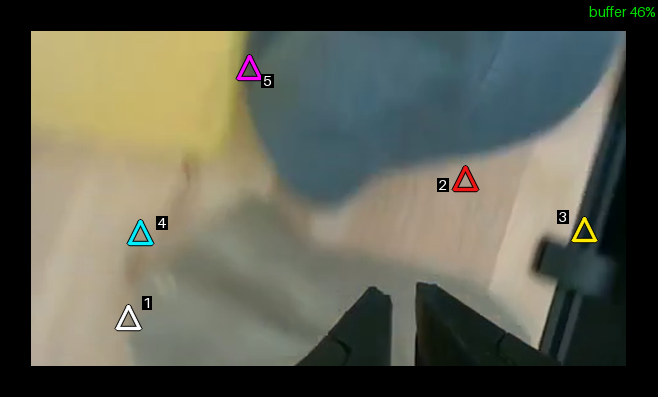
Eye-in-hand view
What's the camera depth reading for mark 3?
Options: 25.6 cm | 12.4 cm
25.6 cm
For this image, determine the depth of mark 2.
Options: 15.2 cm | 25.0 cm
25.0 cm
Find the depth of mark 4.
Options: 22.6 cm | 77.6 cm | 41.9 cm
22.6 cm
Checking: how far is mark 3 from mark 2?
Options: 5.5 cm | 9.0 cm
9.0 cm
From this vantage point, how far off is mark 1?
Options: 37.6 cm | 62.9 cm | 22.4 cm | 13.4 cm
22.4 cm
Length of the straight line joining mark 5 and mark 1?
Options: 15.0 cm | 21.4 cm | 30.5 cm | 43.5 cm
15.0 cm
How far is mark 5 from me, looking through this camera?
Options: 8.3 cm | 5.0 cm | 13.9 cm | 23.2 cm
23.2 cm
